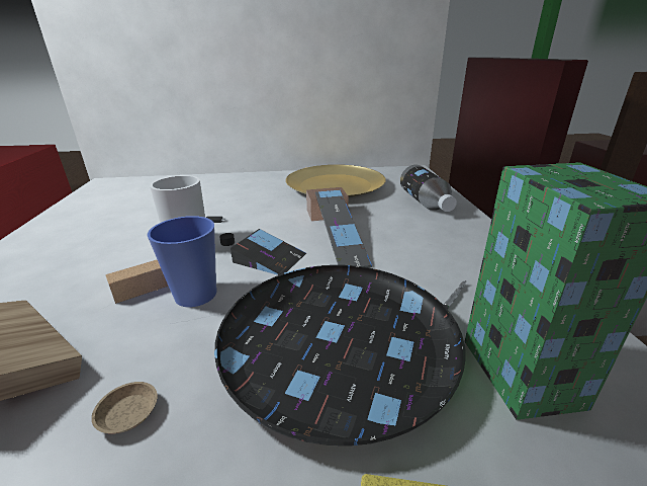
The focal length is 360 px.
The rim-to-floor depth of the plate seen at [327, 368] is 0.020m.
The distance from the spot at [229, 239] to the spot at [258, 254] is 0.081m.
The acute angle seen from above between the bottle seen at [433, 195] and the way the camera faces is 11 degrees.
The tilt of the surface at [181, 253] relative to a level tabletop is 83 degrees.
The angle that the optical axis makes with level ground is 28 degrees.
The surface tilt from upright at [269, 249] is 74 degrees.
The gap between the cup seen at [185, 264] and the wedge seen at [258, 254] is 0.057m.
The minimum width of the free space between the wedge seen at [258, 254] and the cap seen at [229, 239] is 0.037m.
